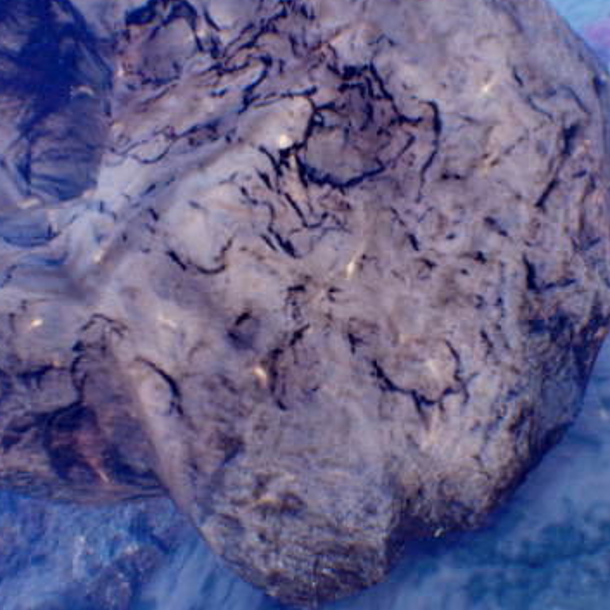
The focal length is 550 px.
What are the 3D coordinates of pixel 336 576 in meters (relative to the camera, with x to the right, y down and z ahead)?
(0.22, 1.82, 3.75)

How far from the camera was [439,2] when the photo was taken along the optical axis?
344 cm

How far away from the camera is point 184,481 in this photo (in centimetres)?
379

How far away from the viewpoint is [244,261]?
333cm

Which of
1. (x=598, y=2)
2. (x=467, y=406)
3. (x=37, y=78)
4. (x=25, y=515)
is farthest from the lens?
(x=598, y=2)

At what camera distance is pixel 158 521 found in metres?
6.14

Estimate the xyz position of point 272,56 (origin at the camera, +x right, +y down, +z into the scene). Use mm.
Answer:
(-210, -1677, 3697)

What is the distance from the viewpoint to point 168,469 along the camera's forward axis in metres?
4.08

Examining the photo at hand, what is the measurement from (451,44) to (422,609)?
357 centimetres

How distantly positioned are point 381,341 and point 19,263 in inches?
102

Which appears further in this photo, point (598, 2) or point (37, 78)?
point (598, 2)

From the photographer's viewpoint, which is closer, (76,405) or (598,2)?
(76,405)

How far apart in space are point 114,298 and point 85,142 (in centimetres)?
251

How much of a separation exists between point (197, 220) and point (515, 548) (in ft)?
9.40

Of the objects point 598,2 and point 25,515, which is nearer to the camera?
point 25,515

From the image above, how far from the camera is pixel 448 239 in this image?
11.5 ft

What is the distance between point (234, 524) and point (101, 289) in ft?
5.83

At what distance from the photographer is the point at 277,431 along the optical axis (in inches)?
142

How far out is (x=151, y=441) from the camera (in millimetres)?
4167

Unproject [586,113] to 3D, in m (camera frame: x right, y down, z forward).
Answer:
(1.93, -1.31, 3.64)

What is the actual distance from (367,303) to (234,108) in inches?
60.8

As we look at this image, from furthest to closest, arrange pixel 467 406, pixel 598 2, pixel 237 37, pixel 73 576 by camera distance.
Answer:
pixel 598 2, pixel 73 576, pixel 237 37, pixel 467 406

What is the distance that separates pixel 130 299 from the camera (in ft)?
11.7
